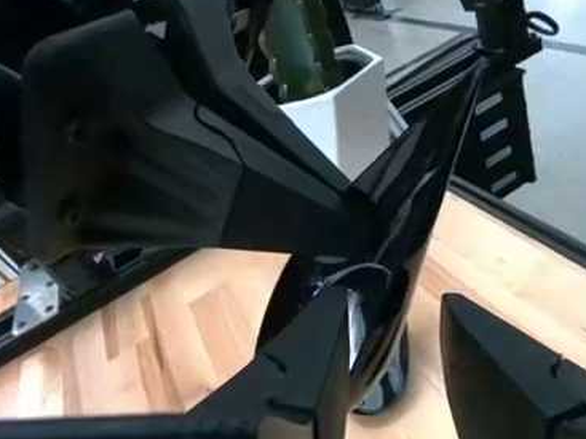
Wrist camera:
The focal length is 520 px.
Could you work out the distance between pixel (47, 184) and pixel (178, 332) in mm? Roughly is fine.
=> approximately 400 mm
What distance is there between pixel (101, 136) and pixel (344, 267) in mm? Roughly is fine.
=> approximately 65 mm
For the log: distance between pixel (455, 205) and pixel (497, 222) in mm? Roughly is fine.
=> approximately 52 mm
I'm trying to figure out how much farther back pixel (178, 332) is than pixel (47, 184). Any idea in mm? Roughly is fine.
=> approximately 380 mm
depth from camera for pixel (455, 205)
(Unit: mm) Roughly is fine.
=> approximately 480 mm
